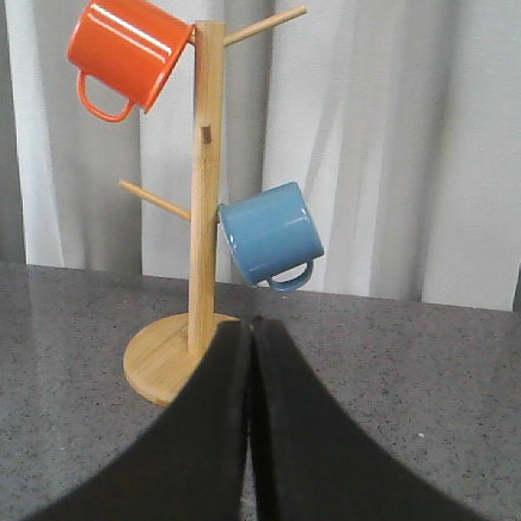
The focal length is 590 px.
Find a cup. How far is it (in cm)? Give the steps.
Position in the image: (127, 43)
Edge pixels: (74, 31), (165, 82)
Size in the image = sqrt((165 - 74)^2 + (82 - 31)^2) = 104 px
Actual size: about 7.2 cm
Distance from the camera = focal length * actual size / size in the image = 590 * 7.2 / 104 = 40.8 cm
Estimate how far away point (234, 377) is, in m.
0.093
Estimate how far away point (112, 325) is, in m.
0.579
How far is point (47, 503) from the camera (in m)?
0.383
